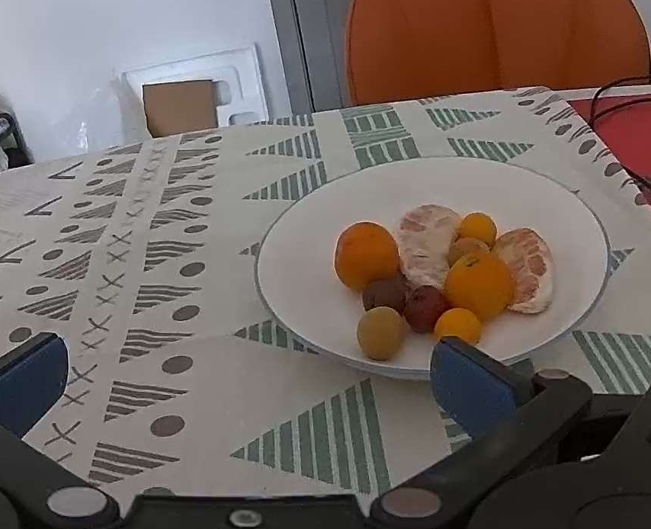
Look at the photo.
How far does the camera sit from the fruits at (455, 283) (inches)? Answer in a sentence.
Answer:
The depth is 11.9 inches.
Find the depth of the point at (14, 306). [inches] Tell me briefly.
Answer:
15.1 inches or so.
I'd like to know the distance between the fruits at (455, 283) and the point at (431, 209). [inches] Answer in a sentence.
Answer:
The distance is about 3.6 inches.
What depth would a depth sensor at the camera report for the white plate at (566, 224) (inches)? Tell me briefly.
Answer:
About 13.0 inches from the camera.
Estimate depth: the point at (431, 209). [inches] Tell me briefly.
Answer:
Roughly 15.0 inches.
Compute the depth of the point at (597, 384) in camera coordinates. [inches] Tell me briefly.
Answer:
Close to 10.5 inches.
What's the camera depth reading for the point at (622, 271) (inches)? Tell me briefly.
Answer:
About 12.8 inches from the camera.
